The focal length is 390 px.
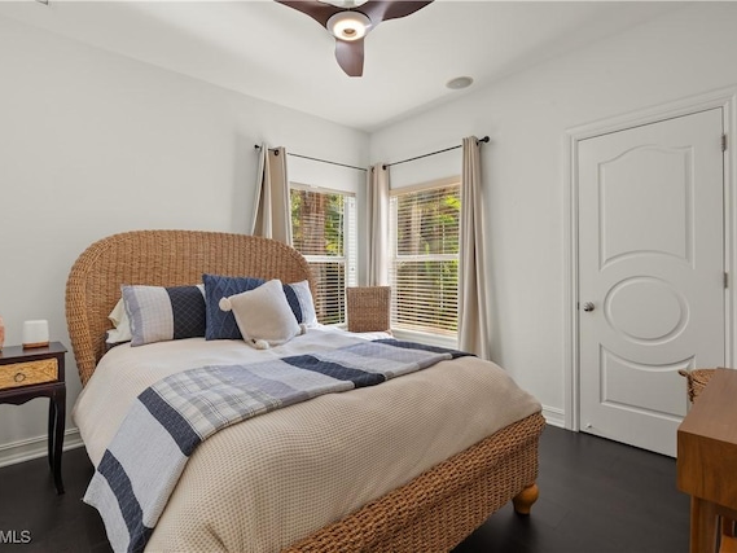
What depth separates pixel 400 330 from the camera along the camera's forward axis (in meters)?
4.29

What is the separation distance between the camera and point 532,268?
319 cm

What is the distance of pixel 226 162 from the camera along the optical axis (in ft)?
11.0

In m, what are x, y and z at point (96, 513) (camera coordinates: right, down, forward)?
(-1.31, 1.14, 1.86)

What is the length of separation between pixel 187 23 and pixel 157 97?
72cm

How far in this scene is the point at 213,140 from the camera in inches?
129

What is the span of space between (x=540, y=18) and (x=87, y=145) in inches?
123

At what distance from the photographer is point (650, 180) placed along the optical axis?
260 centimetres

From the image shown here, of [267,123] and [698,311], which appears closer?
[698,311]

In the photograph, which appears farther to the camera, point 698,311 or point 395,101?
point 395,101

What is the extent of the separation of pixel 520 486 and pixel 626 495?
2.31ft

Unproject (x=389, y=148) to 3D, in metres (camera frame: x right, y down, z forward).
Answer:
(0.22, -1.41, 4.34)

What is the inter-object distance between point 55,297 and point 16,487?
1.13 m

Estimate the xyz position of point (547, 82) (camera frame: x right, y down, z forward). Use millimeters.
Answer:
(1365, -1489, 3070)

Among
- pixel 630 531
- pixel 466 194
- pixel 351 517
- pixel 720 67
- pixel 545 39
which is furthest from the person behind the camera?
pixel 466 194

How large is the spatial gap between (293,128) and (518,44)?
81.5 inches

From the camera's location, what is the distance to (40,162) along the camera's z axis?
2.49 m

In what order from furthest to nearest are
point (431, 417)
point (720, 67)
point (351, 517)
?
point (720, 67) > point (431, 417) > point (351, 517)

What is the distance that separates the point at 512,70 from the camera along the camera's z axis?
3.19 m

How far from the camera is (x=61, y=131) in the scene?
2573 millimetres

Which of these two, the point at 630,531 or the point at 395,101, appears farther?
the point at 395,101

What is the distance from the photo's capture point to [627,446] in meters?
2.67

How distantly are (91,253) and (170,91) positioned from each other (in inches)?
56.2
